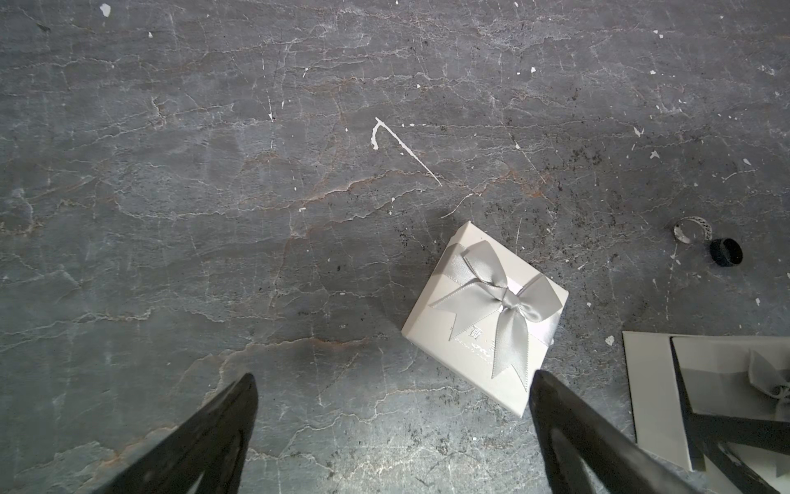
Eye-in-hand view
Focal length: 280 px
What's the camera's distance to the grey bow near (475, 270) (m)? No need to be exact. Reply in plain English.
Roughly 0.16 metres.
L/R offset to the grey bow near (475, 270) from the tips (m)? No need to be exact. Reply in plain English.
It comes to 0.05 metres right.
